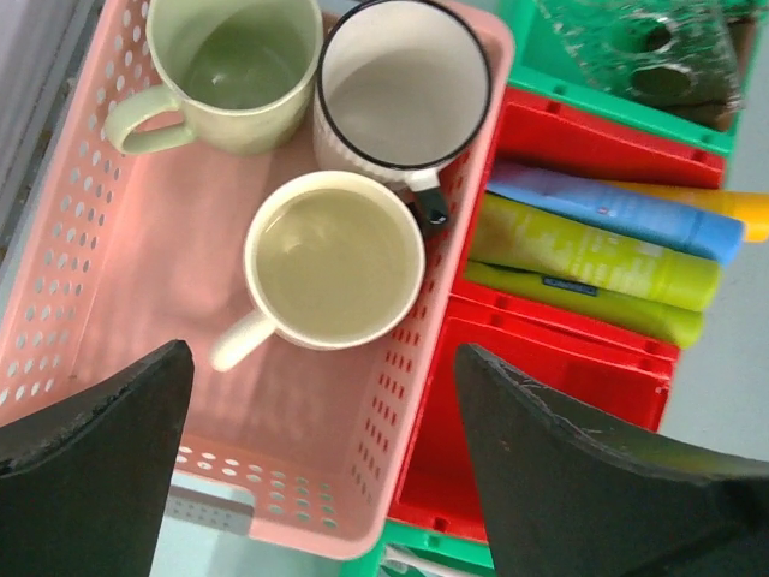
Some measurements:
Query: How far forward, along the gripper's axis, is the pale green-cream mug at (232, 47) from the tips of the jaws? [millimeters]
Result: 245 mm
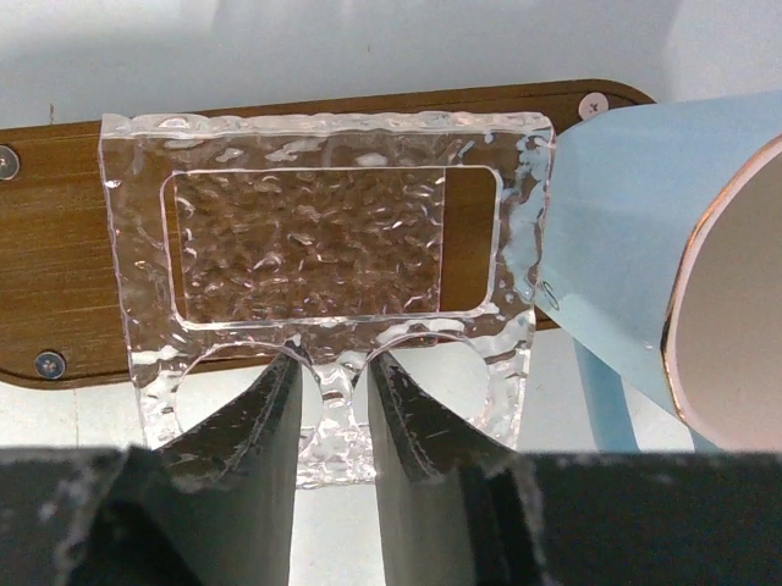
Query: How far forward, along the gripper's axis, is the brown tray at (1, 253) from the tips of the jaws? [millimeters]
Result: 51 mm
